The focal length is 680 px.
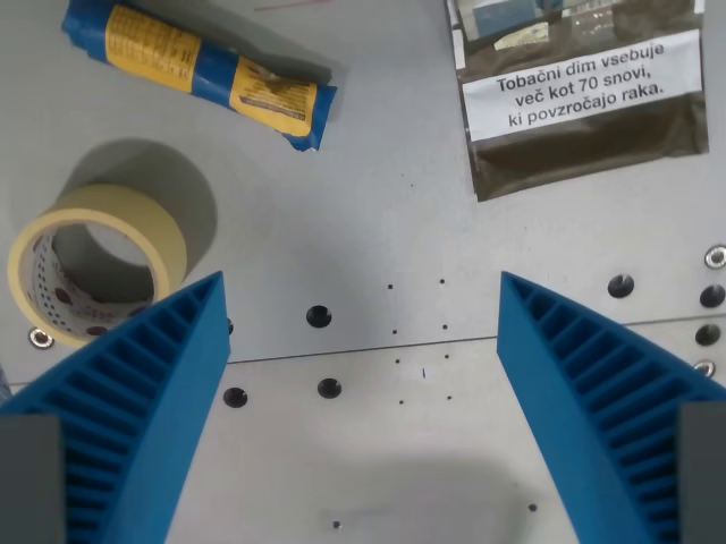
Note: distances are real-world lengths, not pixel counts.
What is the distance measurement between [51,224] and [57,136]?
64mm

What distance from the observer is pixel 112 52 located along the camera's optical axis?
0.379 m

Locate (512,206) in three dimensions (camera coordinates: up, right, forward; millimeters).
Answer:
(48, 96, 450)

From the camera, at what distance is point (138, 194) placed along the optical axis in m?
0.440

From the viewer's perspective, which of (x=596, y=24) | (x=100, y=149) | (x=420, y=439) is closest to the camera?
(x=596, y=24)

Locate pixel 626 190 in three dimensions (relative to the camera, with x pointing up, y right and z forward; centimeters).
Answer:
(5.7, 16.8, 44.7)

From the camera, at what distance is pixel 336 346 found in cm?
49.3

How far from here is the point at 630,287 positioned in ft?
1.562

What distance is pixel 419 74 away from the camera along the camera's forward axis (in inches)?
16.31

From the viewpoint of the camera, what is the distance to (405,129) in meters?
0.428

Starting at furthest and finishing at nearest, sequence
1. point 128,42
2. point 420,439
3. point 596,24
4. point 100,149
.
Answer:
point 420,439 → point 100,149 → point 596,24 → point 128,42

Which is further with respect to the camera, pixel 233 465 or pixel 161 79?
pixel 233 465

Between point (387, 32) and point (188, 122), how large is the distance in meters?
0.132

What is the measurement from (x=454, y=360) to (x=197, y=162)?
0.225m

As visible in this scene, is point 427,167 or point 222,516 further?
point 222,516

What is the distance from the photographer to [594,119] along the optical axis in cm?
42.4

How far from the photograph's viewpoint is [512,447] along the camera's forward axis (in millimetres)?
530

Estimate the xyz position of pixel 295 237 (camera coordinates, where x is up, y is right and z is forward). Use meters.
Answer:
(0.028, -0.047, 0.457)

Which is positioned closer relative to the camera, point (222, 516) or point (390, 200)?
point (390, 200)

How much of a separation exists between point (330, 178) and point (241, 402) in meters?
0.186

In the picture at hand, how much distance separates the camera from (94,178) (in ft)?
1.440

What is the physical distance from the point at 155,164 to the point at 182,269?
2.72 inches

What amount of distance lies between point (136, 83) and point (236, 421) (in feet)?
0.823
